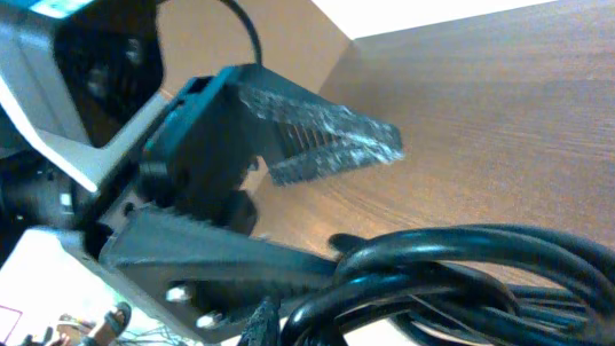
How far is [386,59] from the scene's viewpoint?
862 millimetres

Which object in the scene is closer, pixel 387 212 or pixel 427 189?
pixel 427 189

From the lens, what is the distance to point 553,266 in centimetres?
6.7

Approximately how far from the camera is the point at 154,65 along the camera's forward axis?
134mm

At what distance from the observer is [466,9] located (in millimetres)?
701

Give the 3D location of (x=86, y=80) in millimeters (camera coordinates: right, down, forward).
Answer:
(-63, -26, 104)

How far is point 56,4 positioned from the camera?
93mm

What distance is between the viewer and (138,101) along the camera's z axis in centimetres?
13.1

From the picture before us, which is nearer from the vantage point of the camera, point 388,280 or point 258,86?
point 388,280

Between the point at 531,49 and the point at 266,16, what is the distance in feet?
1.997

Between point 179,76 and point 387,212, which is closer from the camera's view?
point 387,212

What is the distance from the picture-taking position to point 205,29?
86.7 cm

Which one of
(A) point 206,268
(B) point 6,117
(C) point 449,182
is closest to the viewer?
(A) point 206,268

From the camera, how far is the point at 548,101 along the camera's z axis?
493 mm

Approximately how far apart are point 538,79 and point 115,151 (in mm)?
561

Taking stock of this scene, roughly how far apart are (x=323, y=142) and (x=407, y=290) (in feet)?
0.349

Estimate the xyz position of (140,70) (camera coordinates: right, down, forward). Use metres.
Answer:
(-0.058, -0.035, 0.127)

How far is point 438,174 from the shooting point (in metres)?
0.568

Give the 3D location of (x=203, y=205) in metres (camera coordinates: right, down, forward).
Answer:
(-0.045, 0.014, 0.158)

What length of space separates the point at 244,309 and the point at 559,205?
411 millimetres

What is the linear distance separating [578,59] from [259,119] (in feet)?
1.674

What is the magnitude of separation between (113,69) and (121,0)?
0.020 meters

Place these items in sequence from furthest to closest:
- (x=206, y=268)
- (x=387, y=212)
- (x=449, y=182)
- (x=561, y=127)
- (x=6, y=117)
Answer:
(x=387, y=212), (x=449, y=182), (x=561, y=127), (x=6, y=117), (x=206, y=268)
